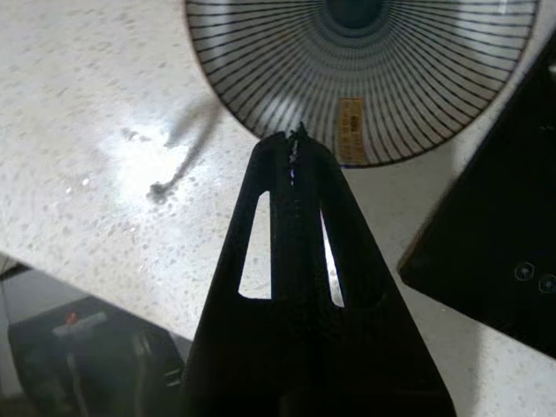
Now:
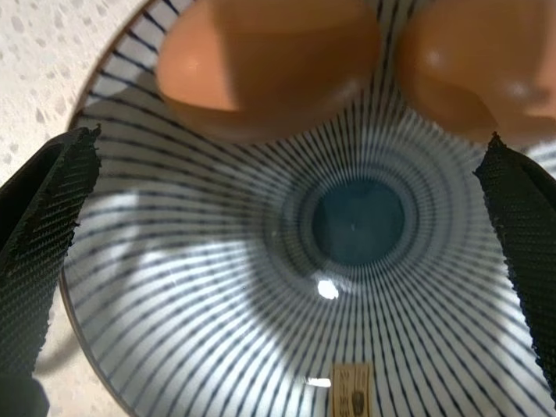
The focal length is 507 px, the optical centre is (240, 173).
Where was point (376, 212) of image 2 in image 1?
out of view
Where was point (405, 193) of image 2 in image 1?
out of view
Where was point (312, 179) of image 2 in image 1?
out of view
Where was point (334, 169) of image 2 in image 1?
out of view
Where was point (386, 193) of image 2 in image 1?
out of view
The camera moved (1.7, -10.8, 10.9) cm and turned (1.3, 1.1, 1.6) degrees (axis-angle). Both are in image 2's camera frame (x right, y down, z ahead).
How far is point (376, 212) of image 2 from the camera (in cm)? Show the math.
Match in image 1: out of view, so can't triangulate
Estimated depth ≈ 17.0 cm
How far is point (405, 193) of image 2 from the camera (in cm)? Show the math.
Match in image 1: out of view, so can't triangulate
Estimated depth ≈ 16.9 cm
